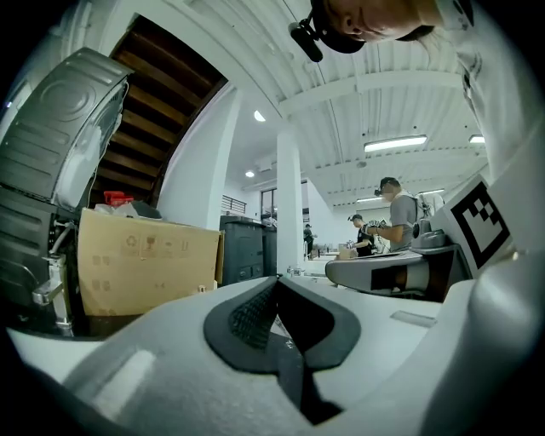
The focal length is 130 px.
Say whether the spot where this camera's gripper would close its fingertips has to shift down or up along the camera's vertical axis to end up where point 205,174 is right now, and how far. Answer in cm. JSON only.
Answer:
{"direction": "up", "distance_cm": 35.2}

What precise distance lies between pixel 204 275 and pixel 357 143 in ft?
9.57

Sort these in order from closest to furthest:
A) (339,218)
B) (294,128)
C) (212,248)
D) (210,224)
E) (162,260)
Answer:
1. (162,260)
2. (212,248)
3. (210,224)
4. (294,128)
5. (339,218)

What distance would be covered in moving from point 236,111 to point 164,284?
1.37 meters

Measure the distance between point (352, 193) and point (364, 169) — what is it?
140.9cm

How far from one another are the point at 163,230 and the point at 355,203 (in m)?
5.19

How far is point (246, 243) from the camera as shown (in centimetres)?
109.7

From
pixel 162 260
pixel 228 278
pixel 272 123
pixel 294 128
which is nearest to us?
pixel 162 260

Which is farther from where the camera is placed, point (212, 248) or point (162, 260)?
point (212, 248)

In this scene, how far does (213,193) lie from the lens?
2.480 ft

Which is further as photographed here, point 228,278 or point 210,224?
point 228,278

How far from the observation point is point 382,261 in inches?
3.75

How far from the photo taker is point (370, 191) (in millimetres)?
3688

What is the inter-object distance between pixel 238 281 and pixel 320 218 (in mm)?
3857

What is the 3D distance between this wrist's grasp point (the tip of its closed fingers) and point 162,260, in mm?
434

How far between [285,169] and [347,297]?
160.2 cm

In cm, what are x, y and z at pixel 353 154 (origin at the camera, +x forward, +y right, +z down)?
(233.1, 169.6, -129.8)

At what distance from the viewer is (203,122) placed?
4.256ft

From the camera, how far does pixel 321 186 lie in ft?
11.89

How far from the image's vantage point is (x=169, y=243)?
35.1 cm

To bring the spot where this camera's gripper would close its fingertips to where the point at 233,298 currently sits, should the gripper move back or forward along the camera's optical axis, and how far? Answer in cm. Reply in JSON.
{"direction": "back", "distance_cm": 4.1}

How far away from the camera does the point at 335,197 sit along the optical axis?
4.28m

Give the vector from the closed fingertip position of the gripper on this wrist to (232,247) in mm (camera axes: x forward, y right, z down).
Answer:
(870, -335, 201)

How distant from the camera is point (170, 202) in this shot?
1241 mm

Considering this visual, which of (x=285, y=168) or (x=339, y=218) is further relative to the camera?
(x=339, y=218)

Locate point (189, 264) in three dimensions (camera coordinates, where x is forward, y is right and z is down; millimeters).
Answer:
(409, -312, 181)

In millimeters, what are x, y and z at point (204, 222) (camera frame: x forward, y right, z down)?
(712, -412, 43)
